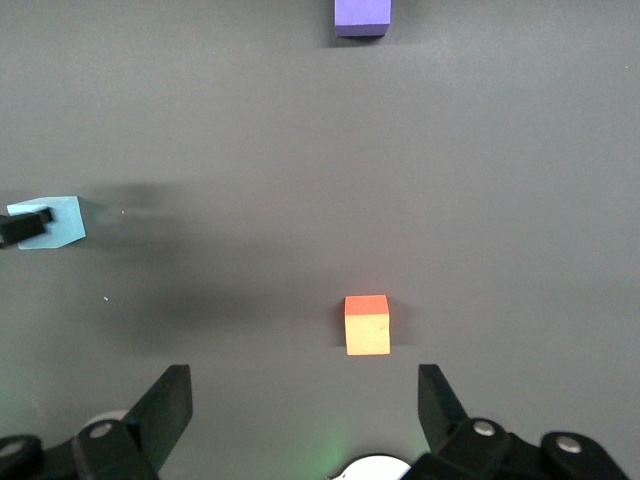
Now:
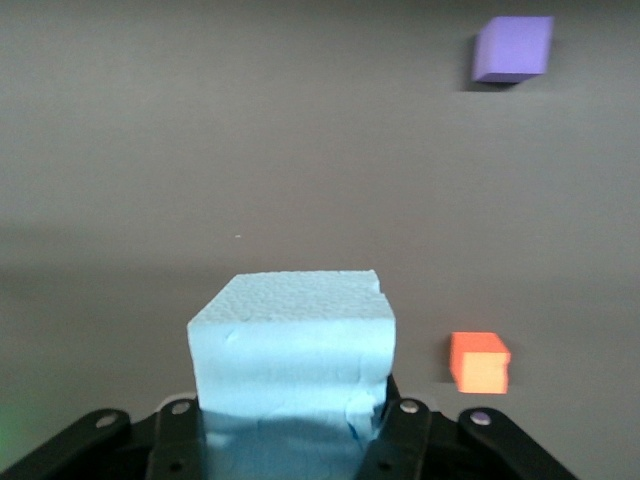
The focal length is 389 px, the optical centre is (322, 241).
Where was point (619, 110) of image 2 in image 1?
[487, 59]
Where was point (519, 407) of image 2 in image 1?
[418, 366]
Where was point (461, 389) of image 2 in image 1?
[347, 352]
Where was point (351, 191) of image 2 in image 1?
[226, 160]
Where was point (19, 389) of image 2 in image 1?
out of view
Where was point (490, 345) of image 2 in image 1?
[376, 307]
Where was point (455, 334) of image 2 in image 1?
[348, 298]
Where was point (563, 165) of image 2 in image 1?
[436, 120]
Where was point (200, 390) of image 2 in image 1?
moved
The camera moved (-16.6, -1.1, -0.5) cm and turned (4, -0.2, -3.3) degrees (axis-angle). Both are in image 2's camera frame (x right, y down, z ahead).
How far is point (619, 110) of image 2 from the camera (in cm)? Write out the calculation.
In image 1: (487, 59)
Lens distortion: small
With the camera's turn undone = (487, 59) rotated by (-4, 0.2, 3.3) degrees = (493, 100)
Parallax in x = 493 - 619 = -126 px
Pixels from centre = 493 - 322 = 171 px
Depth = (focal length * move right - pixels from centre * move ahead) / parallax = (389 * (-16.6) - 171 * (-0.5)) / (-126) = (-6457.4 - (-85.5)) / (-126) = -6371.9 / (-126) = 50.6 cm
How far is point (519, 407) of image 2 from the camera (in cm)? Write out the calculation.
In image 1: (418, 366)
Lens distortion: small
With the camera's turn undone = (418, 366) rotated by (-4, 0.2, 3.3) degrees = (414, 402)
Parallax in x = 414 - 519 = -105 px
Pixels from centre = 414 - 322 = 92 px
Depth = (focal length * move right - pixels from centre * move ahead) / parallax = (389 * (-16.6) - 92 * (-0.5)) / (-105) = (-6457.4 - (-46)) / (-105) = -6411.4 / (-105) = 61.1 cm
